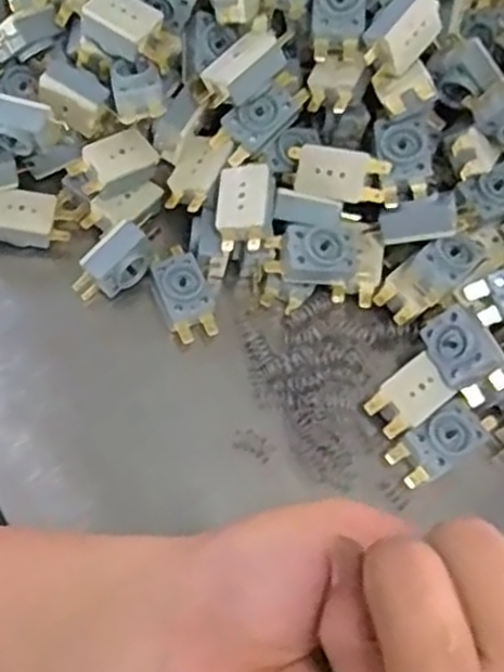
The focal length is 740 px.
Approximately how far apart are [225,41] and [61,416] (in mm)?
227

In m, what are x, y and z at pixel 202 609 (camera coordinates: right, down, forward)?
(-0.017, 0.085, 0.236)

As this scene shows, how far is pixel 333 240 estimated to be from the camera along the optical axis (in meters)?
0.407

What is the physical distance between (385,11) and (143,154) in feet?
0.481

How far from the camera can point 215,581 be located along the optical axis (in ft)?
0.783

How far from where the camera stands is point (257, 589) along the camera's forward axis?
239mm

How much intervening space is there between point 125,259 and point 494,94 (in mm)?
210

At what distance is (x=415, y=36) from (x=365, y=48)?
0.027 meters

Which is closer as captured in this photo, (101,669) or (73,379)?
(101,669)

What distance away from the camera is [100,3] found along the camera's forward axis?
389mm

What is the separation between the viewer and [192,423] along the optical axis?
1.338 feet

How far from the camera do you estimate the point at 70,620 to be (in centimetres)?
24.3

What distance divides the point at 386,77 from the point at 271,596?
289mm

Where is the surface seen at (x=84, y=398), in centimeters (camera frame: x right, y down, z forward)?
(-9.4, 3.4, 40.2)

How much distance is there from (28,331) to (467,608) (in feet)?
0.929

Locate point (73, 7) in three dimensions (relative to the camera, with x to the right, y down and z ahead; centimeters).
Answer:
(-10.2, -18.6, 40.3)

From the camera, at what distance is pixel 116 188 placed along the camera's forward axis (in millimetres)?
419

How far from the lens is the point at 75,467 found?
1.286 feet

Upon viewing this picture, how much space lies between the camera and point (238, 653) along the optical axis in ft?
0.768
